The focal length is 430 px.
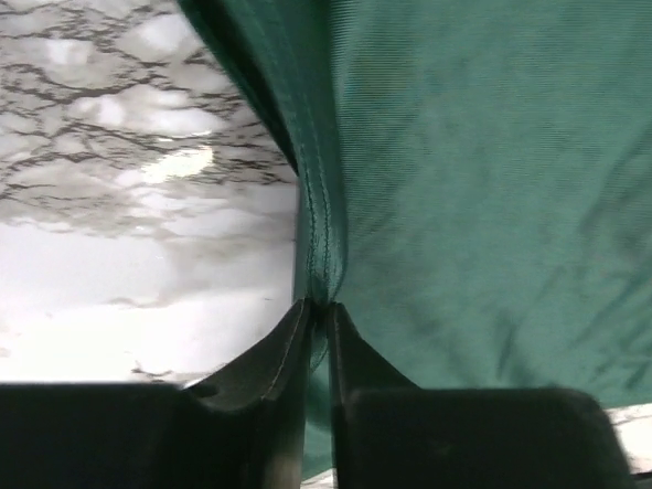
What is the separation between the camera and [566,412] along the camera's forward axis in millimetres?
32

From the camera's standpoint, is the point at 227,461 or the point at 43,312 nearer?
the point at 227,461

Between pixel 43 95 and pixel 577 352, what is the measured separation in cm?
23.7

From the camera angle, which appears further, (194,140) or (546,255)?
(546,255)

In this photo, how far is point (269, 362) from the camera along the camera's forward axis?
0.091m

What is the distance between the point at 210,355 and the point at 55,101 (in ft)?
0.358

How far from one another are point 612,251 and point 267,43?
155 mm

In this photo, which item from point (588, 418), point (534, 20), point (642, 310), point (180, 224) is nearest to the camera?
point (588, 418)

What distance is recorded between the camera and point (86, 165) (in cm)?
13.0

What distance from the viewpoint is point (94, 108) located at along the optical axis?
0.122 meters

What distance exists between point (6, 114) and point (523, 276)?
0.183 meters

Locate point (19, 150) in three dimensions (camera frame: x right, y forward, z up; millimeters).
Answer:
(-88, 126, 27)

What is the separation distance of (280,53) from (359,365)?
0.081 metres

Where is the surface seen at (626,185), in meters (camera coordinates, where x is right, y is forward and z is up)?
(0.111, 0.155, 0.022)

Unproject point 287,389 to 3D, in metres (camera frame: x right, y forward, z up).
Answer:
(-0.008, 0.094, -0.032)

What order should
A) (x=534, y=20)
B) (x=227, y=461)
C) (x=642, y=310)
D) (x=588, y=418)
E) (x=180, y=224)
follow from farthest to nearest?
(x=642, y=310) > (x=180, y=224) > (x=534, y=20) > (x=227, y=461) > (x=588, y=418)

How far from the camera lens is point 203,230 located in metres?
0.147

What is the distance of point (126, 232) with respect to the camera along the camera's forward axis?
0.144m

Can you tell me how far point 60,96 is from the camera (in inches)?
4.68

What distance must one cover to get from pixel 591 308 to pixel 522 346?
3.5 centimetres

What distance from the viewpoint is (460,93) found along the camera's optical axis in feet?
0.427

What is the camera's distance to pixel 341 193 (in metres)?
0.141

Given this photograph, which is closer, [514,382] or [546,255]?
[546,255]
